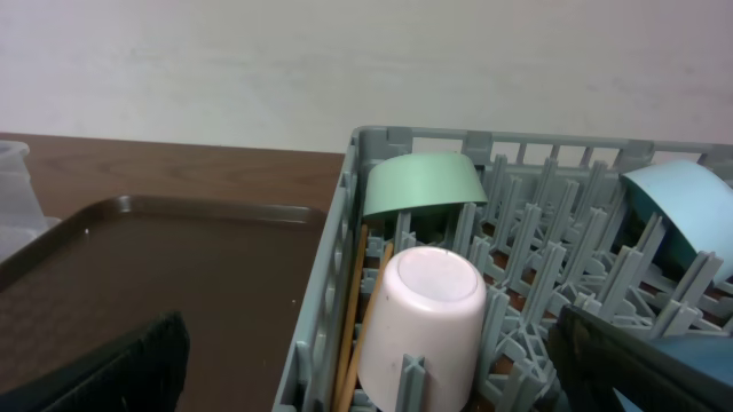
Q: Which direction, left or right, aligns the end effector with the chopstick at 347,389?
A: Left
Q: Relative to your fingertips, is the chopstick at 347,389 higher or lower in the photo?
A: Lower
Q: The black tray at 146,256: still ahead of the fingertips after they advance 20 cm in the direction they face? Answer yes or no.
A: Yes
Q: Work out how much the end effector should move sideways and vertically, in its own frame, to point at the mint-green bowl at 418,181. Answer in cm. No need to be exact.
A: Right: 4 cm; down: 4 cm
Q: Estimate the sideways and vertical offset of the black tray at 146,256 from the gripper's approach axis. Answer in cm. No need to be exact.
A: Left: 22 cm; down: 13 cm
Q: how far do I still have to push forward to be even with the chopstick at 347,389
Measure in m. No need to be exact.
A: 0.10 m
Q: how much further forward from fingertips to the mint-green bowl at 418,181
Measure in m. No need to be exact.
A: 0.22 m
